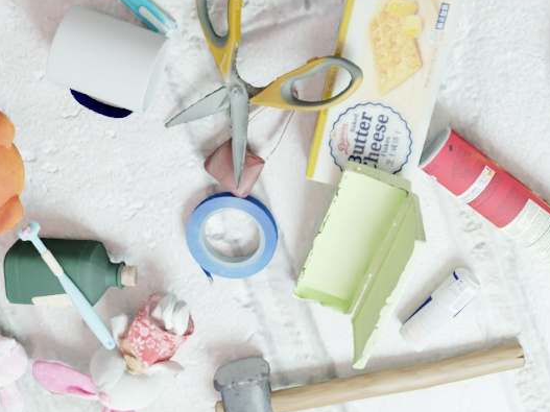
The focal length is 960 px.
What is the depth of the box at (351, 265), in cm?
92.5
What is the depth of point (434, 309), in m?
0.961
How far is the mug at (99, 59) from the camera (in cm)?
93.4
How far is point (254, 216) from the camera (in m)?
0.982
